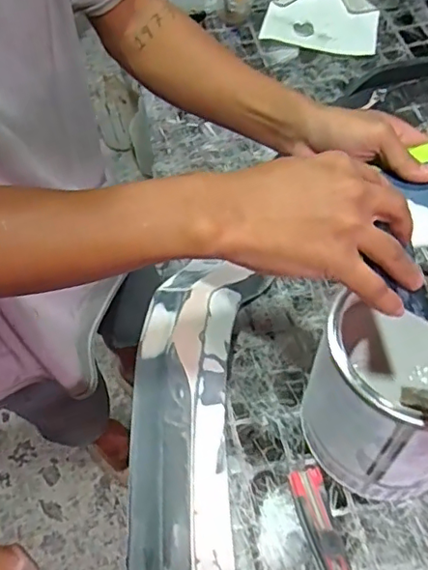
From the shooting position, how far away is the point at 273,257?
0.352m

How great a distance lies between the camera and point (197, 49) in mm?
546

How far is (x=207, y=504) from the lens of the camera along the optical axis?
23.28 inches

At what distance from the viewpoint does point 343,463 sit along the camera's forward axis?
626 millimetres

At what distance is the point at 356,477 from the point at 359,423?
109mm

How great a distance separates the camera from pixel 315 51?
1070 mm

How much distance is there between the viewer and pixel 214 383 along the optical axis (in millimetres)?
664

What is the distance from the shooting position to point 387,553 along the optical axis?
62.7cm

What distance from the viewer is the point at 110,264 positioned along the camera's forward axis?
34.6 cm

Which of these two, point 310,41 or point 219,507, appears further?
point 310,41

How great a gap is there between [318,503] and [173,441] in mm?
166

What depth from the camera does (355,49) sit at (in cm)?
108.5

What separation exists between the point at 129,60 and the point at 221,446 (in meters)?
0.431

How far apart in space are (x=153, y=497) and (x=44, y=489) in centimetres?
90.1

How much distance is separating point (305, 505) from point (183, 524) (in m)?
0.137

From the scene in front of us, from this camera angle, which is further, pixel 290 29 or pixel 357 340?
pixel 290 29

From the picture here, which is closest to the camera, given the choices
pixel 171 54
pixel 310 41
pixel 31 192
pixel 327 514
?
pixel 31 192

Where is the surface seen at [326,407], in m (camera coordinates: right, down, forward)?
(0.111, 0.120, 0.596)

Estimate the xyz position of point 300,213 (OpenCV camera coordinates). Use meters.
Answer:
(0.053, -0.045, 0.348)

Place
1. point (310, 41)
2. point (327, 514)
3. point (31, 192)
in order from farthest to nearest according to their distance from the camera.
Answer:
point (310, 41)
point (327, 514)
point (31, 192)

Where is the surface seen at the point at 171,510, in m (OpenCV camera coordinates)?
(-0.044, 0.220, 0.585)

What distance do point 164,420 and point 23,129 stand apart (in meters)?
0.346

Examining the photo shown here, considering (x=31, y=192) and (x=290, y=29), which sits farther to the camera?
(x=290, y=29)
